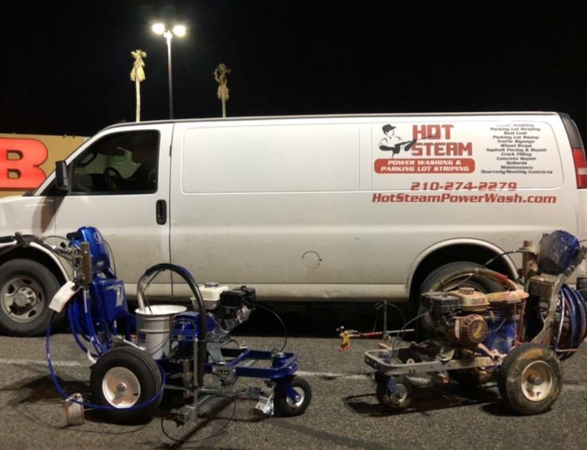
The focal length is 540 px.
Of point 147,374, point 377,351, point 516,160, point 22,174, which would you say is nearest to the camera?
point 147,374

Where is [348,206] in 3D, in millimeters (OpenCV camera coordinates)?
(512, -173, 5003)

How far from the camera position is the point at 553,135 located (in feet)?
15.9

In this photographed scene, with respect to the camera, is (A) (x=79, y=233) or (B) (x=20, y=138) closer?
(A) (x=79, y=233)

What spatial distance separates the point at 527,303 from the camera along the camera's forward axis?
3944 mm

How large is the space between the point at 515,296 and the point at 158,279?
3.24 meters

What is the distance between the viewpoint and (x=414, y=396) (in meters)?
3.76

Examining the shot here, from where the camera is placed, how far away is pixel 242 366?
3.42 m

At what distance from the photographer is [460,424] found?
3.29 meters

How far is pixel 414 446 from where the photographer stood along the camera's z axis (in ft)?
9.80

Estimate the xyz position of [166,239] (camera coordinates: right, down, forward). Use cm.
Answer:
(-120, 14, 519)

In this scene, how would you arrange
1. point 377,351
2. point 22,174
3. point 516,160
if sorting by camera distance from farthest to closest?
1. point 22,174
2. point 516,160
3. point 377,351

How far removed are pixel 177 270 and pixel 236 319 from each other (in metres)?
0.53

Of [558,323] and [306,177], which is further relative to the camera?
[306,177]

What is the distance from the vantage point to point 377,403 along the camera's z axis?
365 cm

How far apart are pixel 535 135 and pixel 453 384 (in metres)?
2.42

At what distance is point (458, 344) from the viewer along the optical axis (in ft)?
11.5

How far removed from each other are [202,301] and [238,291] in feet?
1.05

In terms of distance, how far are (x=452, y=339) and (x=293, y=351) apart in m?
1.80

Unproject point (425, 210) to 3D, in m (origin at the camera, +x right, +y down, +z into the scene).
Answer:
(1.22, -0.14, 4.93)

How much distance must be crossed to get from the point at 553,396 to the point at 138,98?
17.3m

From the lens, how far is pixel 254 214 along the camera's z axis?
5085 mm

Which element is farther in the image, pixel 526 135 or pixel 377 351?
pixel 526 135
